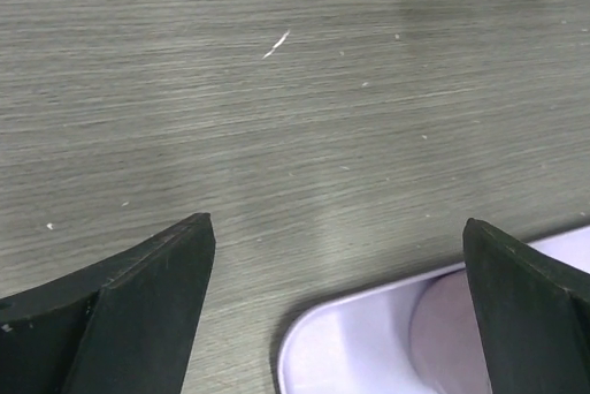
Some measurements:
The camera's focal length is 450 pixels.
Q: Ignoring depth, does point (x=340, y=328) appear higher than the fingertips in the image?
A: no
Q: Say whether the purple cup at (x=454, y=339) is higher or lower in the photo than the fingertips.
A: lower
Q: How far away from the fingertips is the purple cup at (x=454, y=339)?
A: approximately 126 mm
